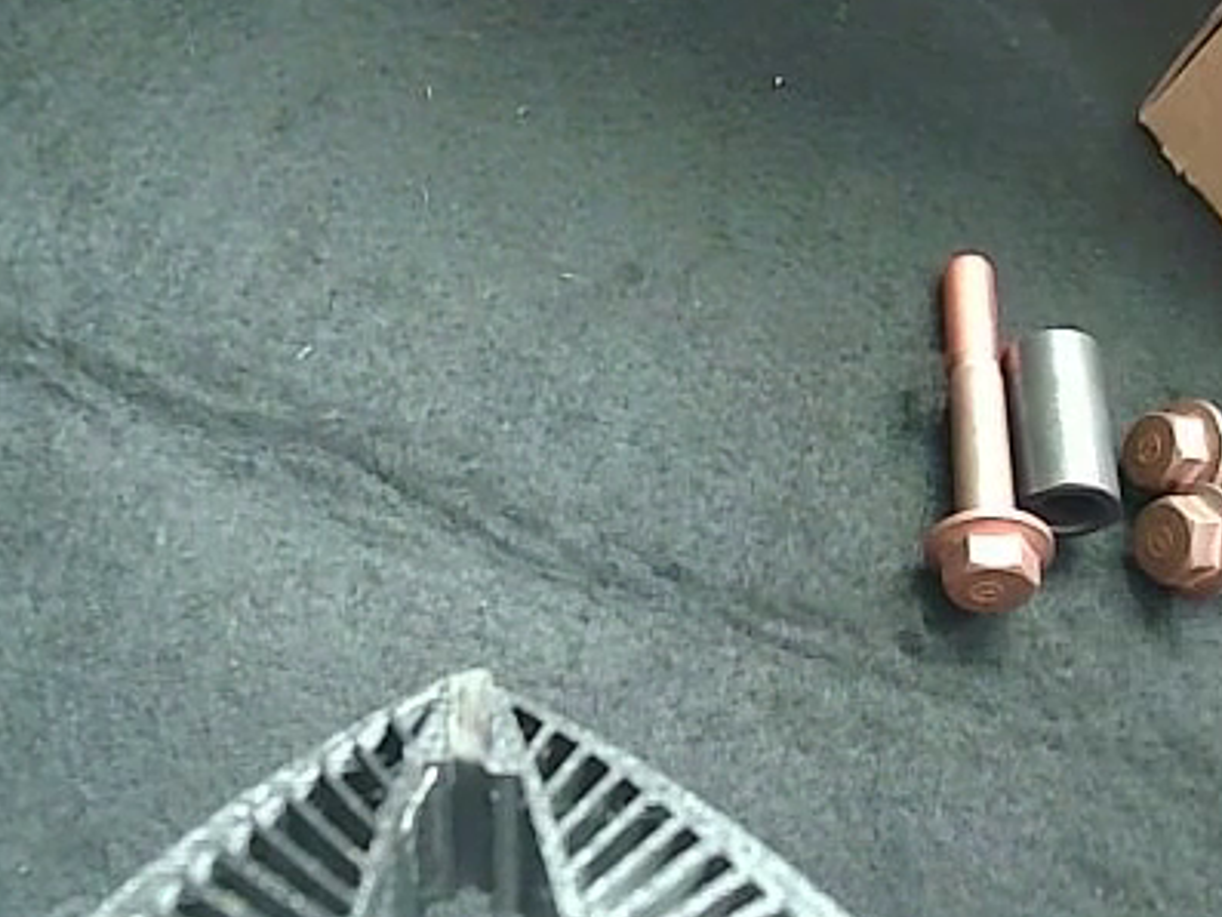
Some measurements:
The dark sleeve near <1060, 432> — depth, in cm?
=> about 23.6 centimeters
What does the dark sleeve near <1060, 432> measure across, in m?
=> about 0.017 meters
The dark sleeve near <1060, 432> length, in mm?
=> about 37 millimeters
